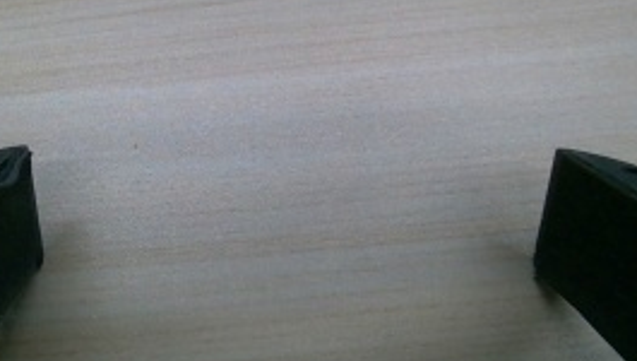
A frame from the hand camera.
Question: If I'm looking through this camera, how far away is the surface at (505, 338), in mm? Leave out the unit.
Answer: 100

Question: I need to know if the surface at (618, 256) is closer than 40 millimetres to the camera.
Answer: no

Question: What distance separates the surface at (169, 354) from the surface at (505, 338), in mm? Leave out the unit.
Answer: 60

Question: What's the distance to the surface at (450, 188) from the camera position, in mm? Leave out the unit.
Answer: 110

